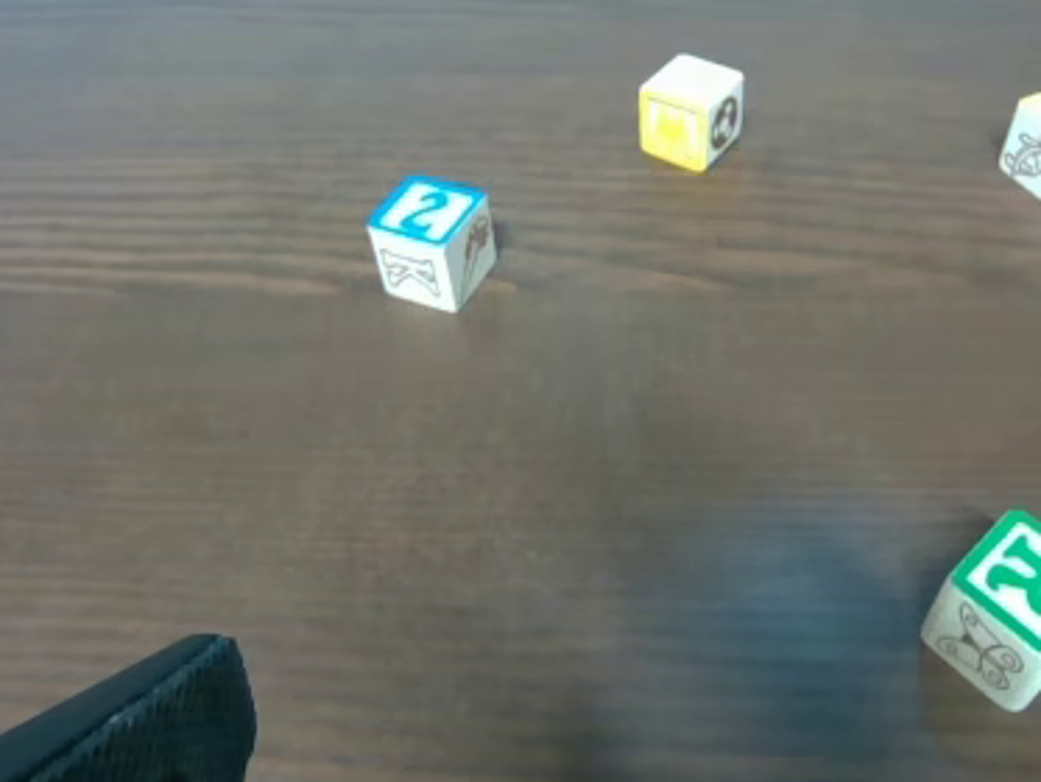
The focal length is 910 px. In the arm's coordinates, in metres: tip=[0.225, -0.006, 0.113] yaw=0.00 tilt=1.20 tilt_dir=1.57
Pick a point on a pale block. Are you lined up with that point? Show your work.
Pale block: at (431, 224)
Spot straight below the gripper: below the picture
Gap right in the picture ≈ -0.071 m
Gap up in the picture ≈ 0.188 m
Picture right, in the arm's axes = (cos(yaw), sin(yaw)) = (cos(0.00), sin(0.00)) = (1.000, 0.000)
Picture up, in the arm's axes = (-sin(yaw), cos(yaw)) = (0.000, 1.000)
Move = gap right × picture right + gap up × picture up = -0.071 × (1.000, 0.000) + 0.188 × (0.000, 1.000) = (-0.071, 0.188) m
New position = tip + move = (0.225, -0.006) + (-0.071, 0.188) = (0.154, 0.182) m
Length of the move = √((-0.071)² + 0.188²) = 0.201 m
Lined up (within 0.02 m)? 0.201 ≥ 0.02, so no
